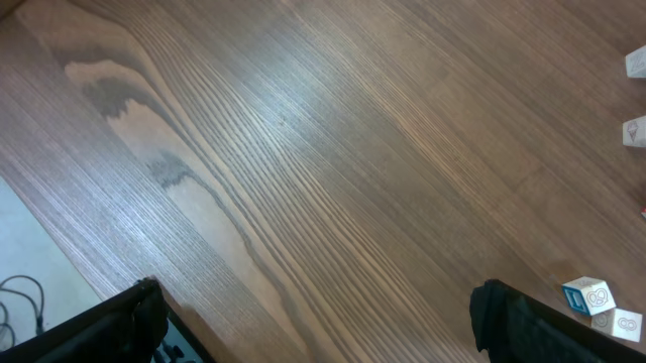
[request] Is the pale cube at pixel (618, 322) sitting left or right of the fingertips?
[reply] right
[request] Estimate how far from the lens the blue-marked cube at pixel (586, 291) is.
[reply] Around 0.358 metres.
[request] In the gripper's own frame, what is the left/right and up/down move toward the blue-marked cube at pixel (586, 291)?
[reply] It's 0.291 metres to the right and 0.194 metres down.
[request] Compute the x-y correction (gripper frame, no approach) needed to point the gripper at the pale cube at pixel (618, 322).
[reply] To line the gripper up with the pale cube at pixel (618, 322) in its own frame, it should move 0.322 metres to the right and 0.222 metres down.
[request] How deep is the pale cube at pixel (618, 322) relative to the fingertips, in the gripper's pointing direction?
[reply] 0.182 metres ahead.
